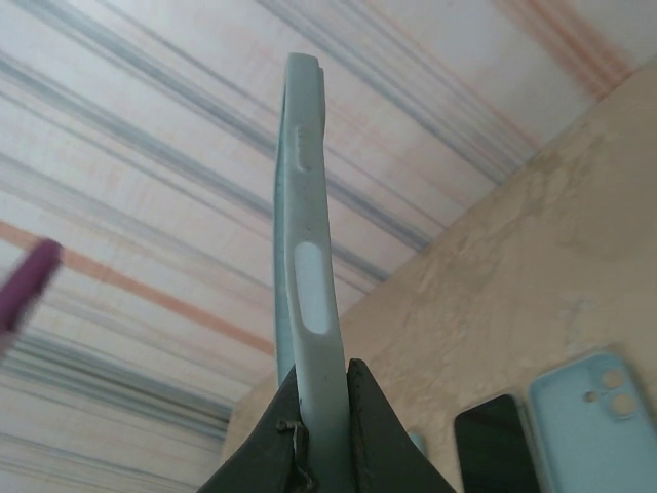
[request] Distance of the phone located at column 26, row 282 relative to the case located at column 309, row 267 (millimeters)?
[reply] approximately 123 mm
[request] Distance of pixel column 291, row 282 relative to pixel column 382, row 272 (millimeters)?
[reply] approximately 512 mm
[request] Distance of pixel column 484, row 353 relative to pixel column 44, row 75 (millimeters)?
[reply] approximately 535 mm
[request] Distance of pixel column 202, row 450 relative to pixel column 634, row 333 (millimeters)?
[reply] approximately 833 mm
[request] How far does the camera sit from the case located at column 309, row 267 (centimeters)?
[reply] approximately 8.8 cm
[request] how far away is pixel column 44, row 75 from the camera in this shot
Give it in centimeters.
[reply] approximately 43.0 cm
